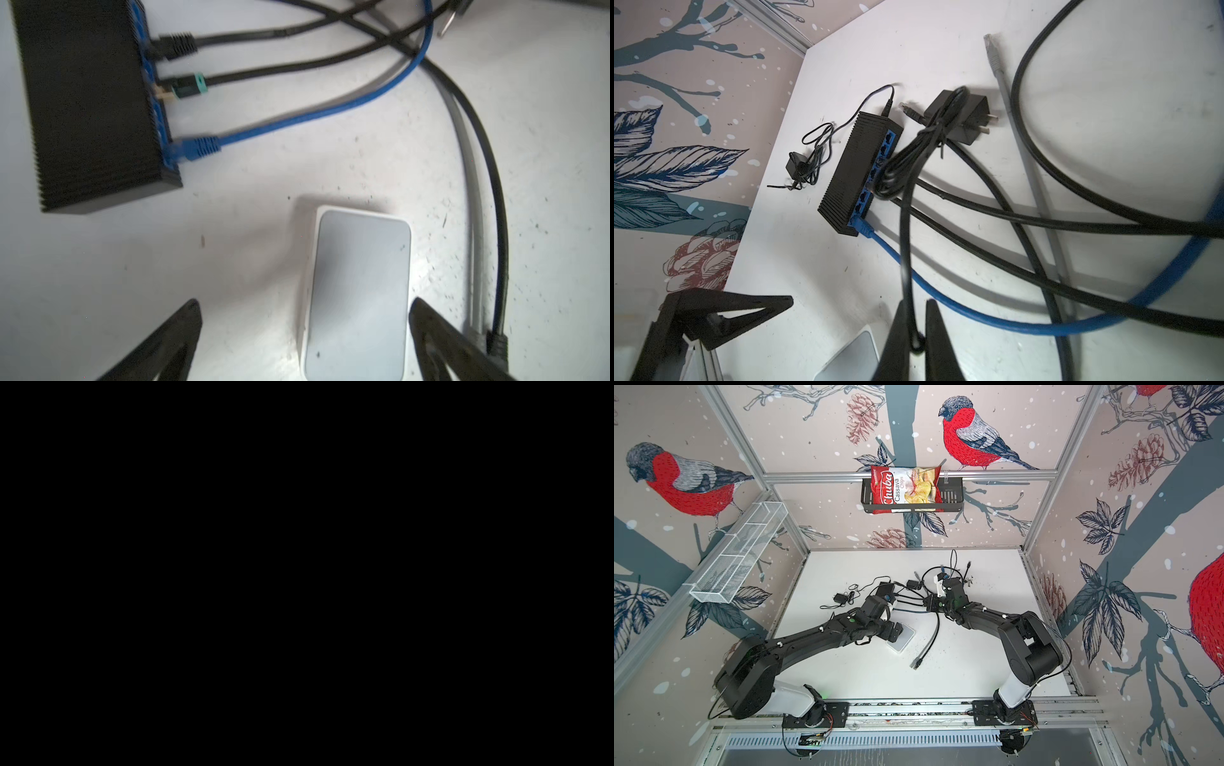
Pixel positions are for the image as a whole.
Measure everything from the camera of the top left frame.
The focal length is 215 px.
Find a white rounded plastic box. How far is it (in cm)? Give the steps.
Location: (358, 290)
Endpoints: (302, 292), (408, 298)
Size in the image = sqrt((408 - 302)^2 + (298 - 292)^2) = 106 px
Physical size: about 7.1 cm
Distance = focal length * physical size / size in the image = 215 * 7.1 / 106 = 14.4 cm
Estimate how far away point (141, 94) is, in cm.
13.6
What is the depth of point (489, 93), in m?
0.197
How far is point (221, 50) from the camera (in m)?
0.172
